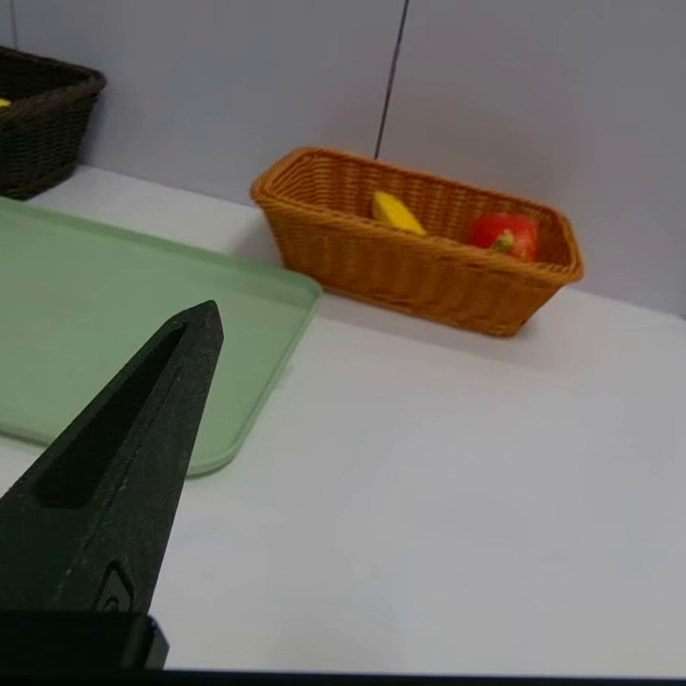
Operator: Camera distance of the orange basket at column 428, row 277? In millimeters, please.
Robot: The depth of the orange basket at column 428, row 277 is 529 millimeters.
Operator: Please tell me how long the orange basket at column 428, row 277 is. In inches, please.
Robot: The estimate for the length of the orange basket at column 428, row 277 is 10.3 inches.
